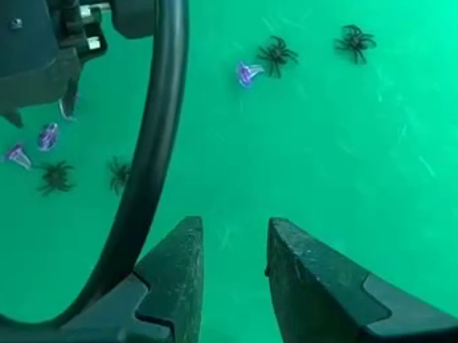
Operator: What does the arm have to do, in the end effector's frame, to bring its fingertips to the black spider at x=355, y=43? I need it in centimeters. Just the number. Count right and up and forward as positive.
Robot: [12, 3, 28]
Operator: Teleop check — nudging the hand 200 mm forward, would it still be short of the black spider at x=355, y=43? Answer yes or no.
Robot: Yes.
